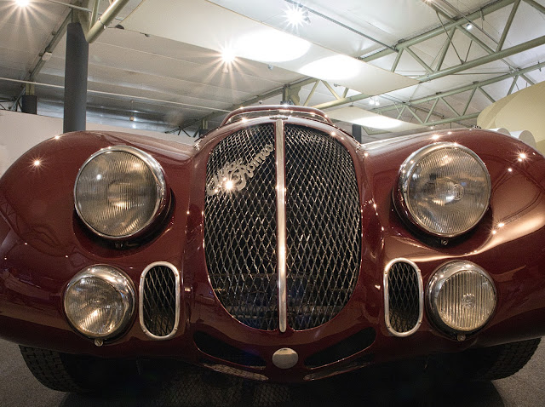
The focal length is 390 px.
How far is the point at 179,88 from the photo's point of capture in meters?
9.30

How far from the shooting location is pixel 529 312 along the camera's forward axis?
103 centimetres

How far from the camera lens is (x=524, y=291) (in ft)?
3.36

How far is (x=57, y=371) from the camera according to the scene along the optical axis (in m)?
1.24

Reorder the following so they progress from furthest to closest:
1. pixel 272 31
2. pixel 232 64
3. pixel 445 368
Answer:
pixel 232 64 → pixel 272 31 → pixel 445 368

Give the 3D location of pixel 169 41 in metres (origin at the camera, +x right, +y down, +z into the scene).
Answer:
(-1.81, -2.83, 6.74)

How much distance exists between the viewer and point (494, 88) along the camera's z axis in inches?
359

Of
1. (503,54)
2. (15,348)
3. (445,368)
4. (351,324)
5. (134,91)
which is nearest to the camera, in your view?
(351,324)

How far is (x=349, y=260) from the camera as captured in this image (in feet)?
3.55

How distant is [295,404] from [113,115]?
39.6 feet

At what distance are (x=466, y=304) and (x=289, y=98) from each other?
28.3 feet

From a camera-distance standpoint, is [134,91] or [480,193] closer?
[480,193]

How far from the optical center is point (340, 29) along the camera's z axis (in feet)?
20.8

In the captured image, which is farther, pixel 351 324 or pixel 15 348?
pixel 15 348

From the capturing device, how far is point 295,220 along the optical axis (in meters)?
1.11

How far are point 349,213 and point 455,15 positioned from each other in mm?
6234

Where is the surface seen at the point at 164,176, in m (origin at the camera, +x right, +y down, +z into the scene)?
(-0.31, -0.08, 1.12)

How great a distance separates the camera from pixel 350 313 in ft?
3.33

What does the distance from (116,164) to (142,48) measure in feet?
22.6

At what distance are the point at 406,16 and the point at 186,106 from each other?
6536mm

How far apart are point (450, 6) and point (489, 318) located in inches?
240

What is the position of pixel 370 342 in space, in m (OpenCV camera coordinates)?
(0.26, 0.37, 1.03)

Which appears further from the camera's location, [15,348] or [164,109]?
[164,109]
